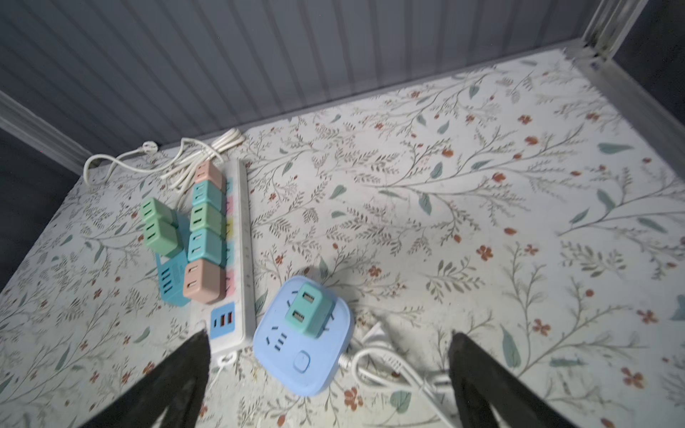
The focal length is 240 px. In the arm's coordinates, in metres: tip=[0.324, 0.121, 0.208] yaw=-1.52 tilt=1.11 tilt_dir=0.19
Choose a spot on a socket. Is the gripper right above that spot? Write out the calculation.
Socket: pixel (325, 366)
Where the gripper would land: (379, 374)
Error right in the image ≈ -0.049 m
Error up in the image ≈ 0.005 m
Image right, in the arm's axes = (cos(yaw), sin(yaw)) = (cos(-1.52), sin(-1.52)) = (0.051, -0.999)
Image up, in the arm's axes = (-sin(yaw), cos(yaw)) = (0.999, 0.051)
Move = error right · image right + error up · image up = -0.049 · (0.051, -0.999) + 0.005 · (0.999, 0.051) = (0.002, 0.049) m
New position = tip + move = (0.324, 0.121) + (0.002, 0.049) = (0.326, 0.170) m
Length of the move = √(0.002² + 0.049²) = 0.049 m
Lined up (within 0.02 m)? 0.049 ≥ 0.02, so no
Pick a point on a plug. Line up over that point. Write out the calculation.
Plug: pixel (309, 309)
Where the gripper would land: (379, 374)
Error right in the image ≈ -0.052 m
Error up in the image ≈ 0.046 m
Image right, in the arm's axes = (cos(yaw), sin(yaw)) = (cos(-1.52), sin(-1.52)) = (0.051, -0.999)
Image up, in the arm's axes = (-sin(yaw), cos(yaw)) = (0.999, 0.051)
Move = error right · image right + error up · image up = -0.052 · (0.051, -0.999) + 0.046 · (0.999, 0.051) = (0.043, 0.054) m
New position = tip + move = (0.324, 0.121) + (0.043, 0.054) = (0.367, 0.175) m
Length of the move = √(0.043² + 0.054²) = 0.069 m
Lined up before the move (within 0.02 m)? 0.069 ≥ 0.02, so no
